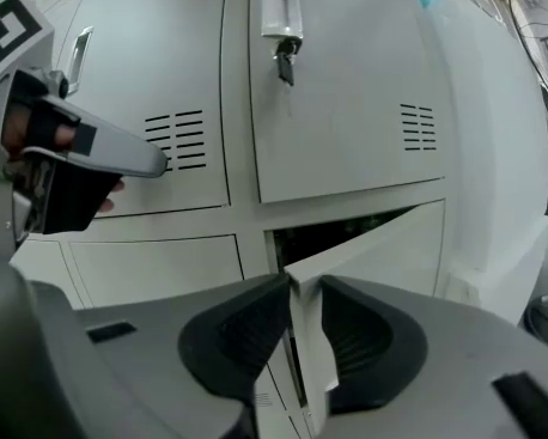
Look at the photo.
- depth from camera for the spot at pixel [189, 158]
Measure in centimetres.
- 17.2 cm
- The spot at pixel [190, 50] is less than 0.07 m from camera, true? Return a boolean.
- False
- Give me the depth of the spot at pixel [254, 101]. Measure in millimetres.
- 148 mm
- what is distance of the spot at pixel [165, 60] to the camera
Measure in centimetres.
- 14.2 cm
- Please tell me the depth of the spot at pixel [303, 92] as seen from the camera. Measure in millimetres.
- 146 mm
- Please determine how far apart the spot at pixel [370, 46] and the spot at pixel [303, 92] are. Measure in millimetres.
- 118 mm
